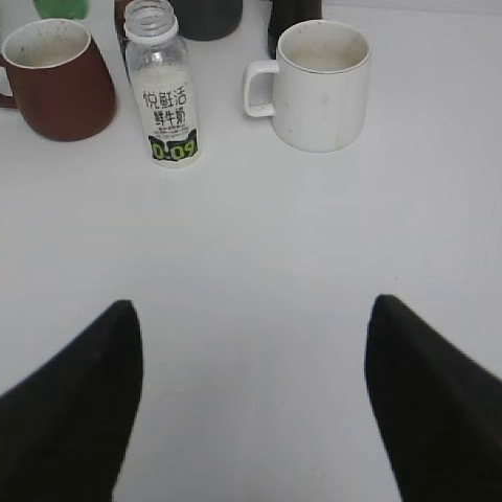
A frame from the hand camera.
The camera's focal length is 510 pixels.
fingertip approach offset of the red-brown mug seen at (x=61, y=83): 35.7cm
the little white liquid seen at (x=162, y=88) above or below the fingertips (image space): Above
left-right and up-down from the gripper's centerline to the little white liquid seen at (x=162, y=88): Left by 6.7cm / up by 0.9cm
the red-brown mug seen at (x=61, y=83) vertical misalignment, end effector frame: Up by 0.7cm
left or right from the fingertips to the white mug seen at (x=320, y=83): Right
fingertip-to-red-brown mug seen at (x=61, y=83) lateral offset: Left by 15.9cm
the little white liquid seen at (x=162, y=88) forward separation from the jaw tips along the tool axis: 31.4cm
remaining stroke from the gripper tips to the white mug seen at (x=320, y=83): 33.7cm
